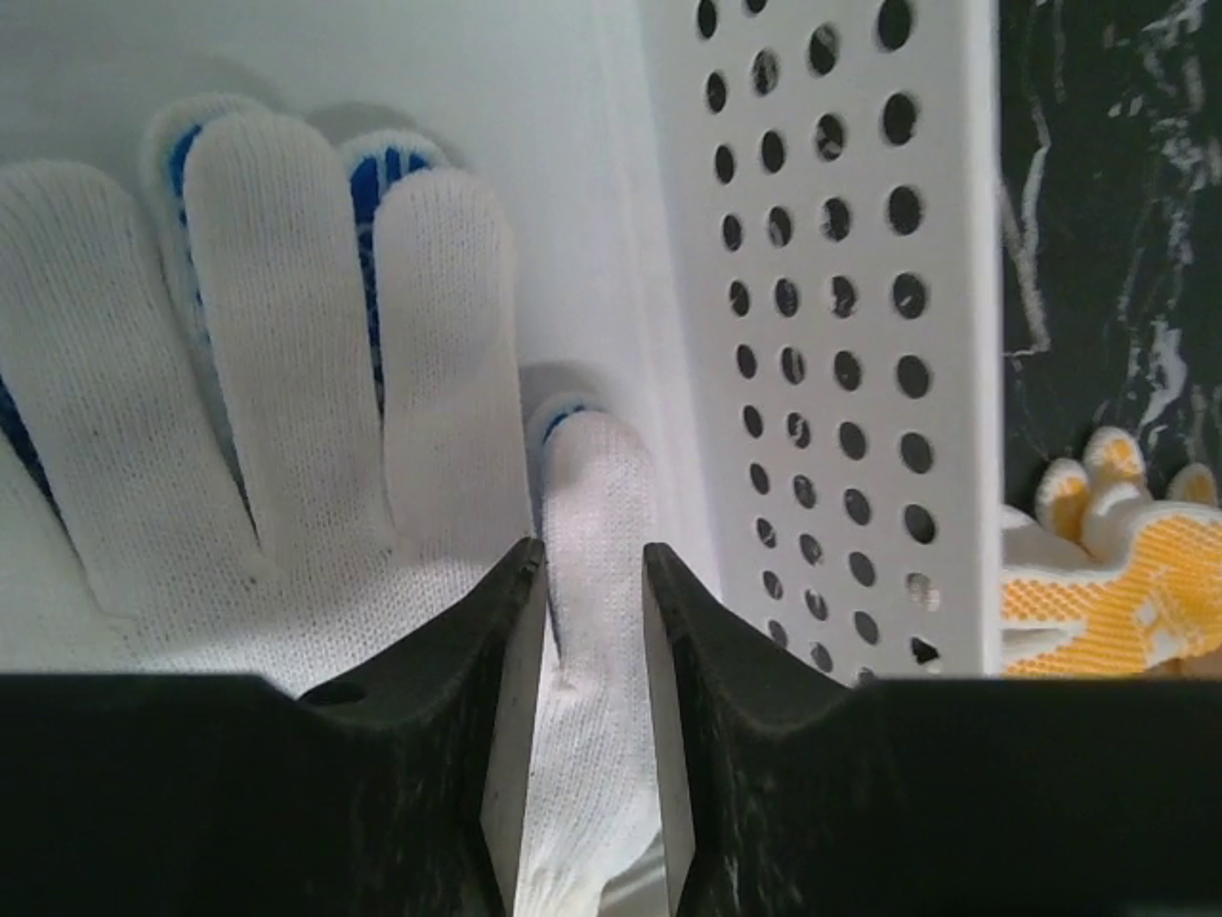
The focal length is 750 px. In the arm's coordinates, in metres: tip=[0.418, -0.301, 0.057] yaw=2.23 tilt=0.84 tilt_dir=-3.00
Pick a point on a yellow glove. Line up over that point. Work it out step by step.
Yellow glove: pixel (1110, 581)
Going straight down, the gripper lands at: (555, 539)
Offset right in the image ~ 0.213 m
Offset up in the image ~ -0.041 m
Image right, in the arm's axes = (cos(yaw), sin(yaw)) = (cos(2.23), sin(2.23)) = (-0.612, 0.790)
Image up, in the arm's axes = (-sin(yaw), cos(yaw)) = (-0.790, -0.612)
Move = offset right * image right + offset up * image up = 0.213 * (-0.612, 0.790) + (-0.041) * (-0.790, -0.612) = (-0.098, 0.193) m
New position = tip + move = (0.418, -0.301) + (-0.098, 0.193) = (0.320, -0.108) m
Length of the move = sqrt((-0.098)**2 + 0.193**2) = 0.216 m
Lined up to begin with (within 0.02 m)? 0.216 >= 0.02, so no
